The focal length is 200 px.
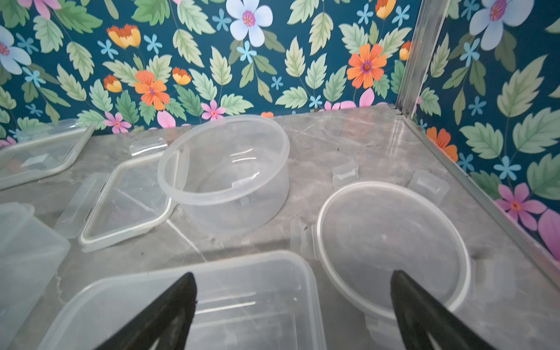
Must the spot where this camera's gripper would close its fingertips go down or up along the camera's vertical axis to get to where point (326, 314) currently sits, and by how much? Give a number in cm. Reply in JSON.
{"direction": "down", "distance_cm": 6.8}

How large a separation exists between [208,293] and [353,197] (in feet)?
0.651

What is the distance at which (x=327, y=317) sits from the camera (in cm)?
17.2

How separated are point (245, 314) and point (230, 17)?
1.418 ft

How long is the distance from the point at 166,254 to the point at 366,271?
0.224 meters

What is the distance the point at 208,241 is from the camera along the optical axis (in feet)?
0.779

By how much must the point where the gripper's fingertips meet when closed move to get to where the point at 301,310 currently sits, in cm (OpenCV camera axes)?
(1.3, 6.8, 8.2)

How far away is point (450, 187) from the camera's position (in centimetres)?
26.1

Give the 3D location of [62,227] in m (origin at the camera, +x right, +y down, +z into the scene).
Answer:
(-0.317, 0.074, 0.276)

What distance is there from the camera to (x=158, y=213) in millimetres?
276

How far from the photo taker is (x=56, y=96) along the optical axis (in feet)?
1.443

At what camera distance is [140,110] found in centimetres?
45.6

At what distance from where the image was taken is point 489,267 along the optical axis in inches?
7.30

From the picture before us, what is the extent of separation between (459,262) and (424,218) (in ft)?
0.165

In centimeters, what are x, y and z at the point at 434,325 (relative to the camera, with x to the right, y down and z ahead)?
(4.8, 4.7, 6.4)

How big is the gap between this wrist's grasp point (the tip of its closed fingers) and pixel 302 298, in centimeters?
10.9

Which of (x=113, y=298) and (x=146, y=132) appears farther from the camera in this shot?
(x=146, y=132)

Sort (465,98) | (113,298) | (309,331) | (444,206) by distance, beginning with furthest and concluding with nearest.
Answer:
(465,98) > (444,206) > (113,298) > (309,331)

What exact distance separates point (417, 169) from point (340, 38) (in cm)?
27.3

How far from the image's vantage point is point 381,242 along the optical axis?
8.45 inches

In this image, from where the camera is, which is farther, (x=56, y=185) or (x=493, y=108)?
(x=56, y=185)

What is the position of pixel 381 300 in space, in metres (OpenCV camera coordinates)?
(0.085, 0.109, 0.176)

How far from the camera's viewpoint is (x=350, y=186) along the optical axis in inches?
10.75

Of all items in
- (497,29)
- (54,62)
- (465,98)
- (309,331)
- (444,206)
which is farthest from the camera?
(54,62)

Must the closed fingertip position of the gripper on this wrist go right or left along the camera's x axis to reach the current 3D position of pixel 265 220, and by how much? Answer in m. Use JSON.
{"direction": "left", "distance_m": 0.026}

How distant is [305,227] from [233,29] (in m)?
0.363

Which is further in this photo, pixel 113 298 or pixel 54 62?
pixel 54 62
